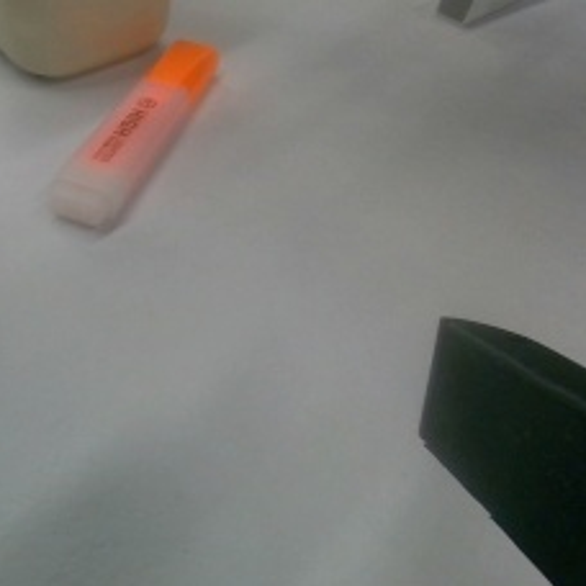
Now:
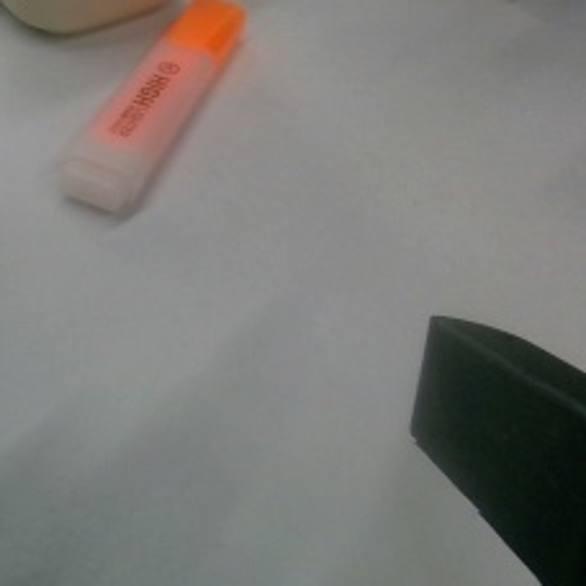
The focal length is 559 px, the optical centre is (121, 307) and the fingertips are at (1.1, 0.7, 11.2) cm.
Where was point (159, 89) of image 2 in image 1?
[138, 121]
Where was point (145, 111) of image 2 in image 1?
[124, 140]
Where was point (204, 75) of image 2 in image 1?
[179, 108]
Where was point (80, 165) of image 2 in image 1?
[67, 187]
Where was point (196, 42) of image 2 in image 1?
[172, 80]
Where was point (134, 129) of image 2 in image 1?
[114, 156]
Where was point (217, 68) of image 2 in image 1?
[192, 101]
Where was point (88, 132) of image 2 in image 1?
[75, 159]
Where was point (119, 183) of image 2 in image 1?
[101, 202]
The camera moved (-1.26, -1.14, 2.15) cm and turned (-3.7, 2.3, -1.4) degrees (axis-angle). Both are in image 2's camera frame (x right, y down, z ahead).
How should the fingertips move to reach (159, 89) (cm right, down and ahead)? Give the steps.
Match in image 1: (138, 121)
Lens distortion: small
With the camera's turn undone = (138, 121) rotated by (3.7, -2.3, 1.4) degrees = (121, 80)
Shift in x = 121 - 159 = -38 px
Pixels from centre = 121 - 121 = 0 px
Depth = (focal length · move right - pixels from centre · move ahead) / shift = (559 · (-1.26) - 0 · 2.15) / (-38) = (-704.34 - 0) / (-38) = -704.34 / (-38) = 18.5 cm
Right of the camera = (x - centre x) · depth / focal length = (159 - 121) · 18.5 / 559 = 1.3 cm
Down from the camera = (y - centre y) · depth / focal length = (89 - 307) · 18.5 / 559 = -7.2 cm
Offset = (right, down, depth) - fingertips = (1.3, -7.2, 18.5) - (1.1, 0.7, 11.2) = (0.2, -7.9, 7.3) cm
Would closing now pinch that exact spot? no
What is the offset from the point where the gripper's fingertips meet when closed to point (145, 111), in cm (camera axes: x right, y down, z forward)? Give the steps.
Match in image 1: (124, 140)
Lens distortion: small
With the camera's turn undone = (124, 140) rotated by (3.7, -2.3, 1.4) degrees = (106, 100)
Shift in x = 106 - 145 = -39 px
Pixels from centre = 106 - 121 = -15 px
Depth = (focal length · move right - pixels from centre · move ahead) / shift = (559 · (-1.26) - (-15) · 2.15) / (-39) = (-704.34 - (-32.25)) / (-39) = -672.09 / (-39) = 17.2 cm
Right of the camera = (x - centre x) · depth / focal length = (145 - 121) · 17.2 / 559 = 0.7 cm
Down from the camera = (y - centre y) · depth / focal length = (111 - 307) · 17.2 / 559 = -6.0 cm
Offset = (right, down, depth) - fingertips = (0.7, -6.0, 17.2) - (1.1, 0.7, 11.2) = (-0.4, -6.7, 6.0) cm
Would closing now pinch that exact spot? no
